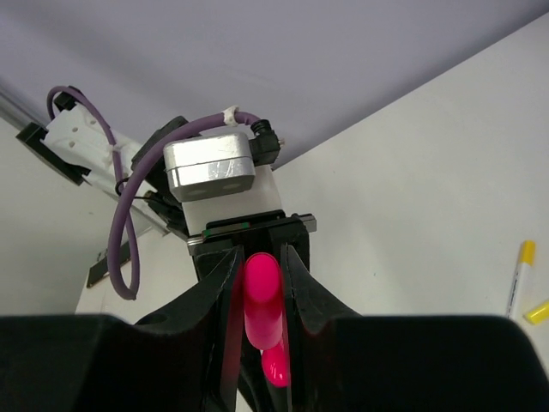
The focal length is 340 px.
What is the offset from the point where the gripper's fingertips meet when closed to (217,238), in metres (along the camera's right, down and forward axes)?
(-0.028, -0.003, 0.044)

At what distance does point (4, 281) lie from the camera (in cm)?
93.2

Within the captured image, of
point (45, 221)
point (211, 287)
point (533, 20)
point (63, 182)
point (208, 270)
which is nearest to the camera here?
point (211, 287)

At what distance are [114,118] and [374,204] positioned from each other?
1.660ft

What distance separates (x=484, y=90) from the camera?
56.2cm

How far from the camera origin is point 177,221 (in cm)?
32.3

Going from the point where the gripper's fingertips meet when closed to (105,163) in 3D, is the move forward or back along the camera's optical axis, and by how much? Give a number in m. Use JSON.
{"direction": "forward", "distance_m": 0.216}

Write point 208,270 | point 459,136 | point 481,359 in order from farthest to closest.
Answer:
point 459,136
point 208,270
point 481,359

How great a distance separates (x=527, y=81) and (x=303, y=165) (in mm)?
396

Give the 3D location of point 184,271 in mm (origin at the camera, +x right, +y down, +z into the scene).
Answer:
(-187, 128, 688)

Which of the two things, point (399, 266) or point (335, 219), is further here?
point (335, 219)

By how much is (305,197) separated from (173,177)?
49.0 centimetres

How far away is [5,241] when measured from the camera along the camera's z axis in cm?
82.9

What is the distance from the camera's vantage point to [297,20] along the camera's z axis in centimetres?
57.2

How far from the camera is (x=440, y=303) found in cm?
40.4

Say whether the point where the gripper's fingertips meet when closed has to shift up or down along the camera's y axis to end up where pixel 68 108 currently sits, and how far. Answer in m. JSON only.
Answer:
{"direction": "up", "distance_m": 0.138}

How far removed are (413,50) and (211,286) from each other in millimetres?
679

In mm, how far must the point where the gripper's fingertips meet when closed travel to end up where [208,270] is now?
52

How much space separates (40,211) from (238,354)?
0.863 metres

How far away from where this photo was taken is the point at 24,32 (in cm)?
49.6

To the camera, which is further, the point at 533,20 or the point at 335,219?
the point at 533,20

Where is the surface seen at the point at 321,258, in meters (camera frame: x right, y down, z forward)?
(0.071, 0.079, 0.536)

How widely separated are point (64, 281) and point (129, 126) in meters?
0.572

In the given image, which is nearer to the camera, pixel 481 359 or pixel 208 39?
pixel 481 359

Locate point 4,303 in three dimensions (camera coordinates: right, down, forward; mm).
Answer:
(-811, 282, 1001)

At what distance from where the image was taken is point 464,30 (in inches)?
24.17

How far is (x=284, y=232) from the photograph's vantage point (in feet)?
0.633
